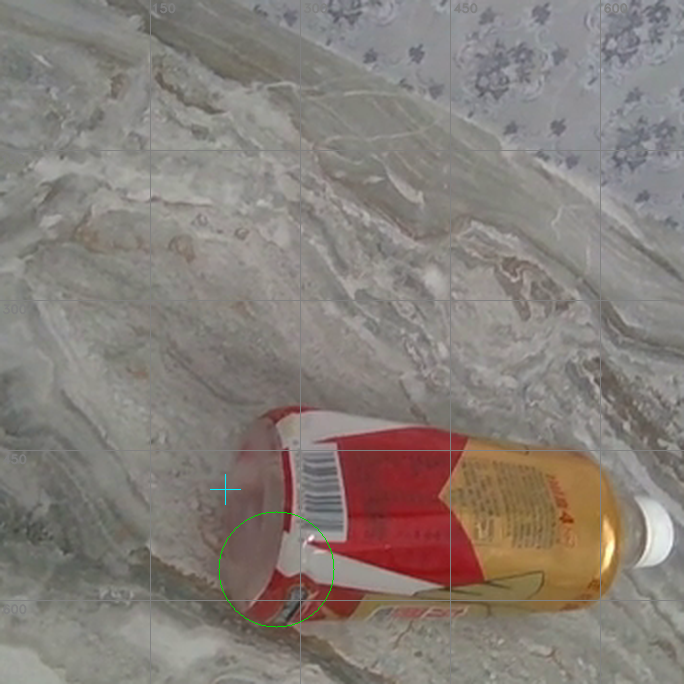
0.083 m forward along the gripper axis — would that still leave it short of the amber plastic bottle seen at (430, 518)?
Yes.
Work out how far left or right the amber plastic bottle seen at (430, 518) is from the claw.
0.032 m right.
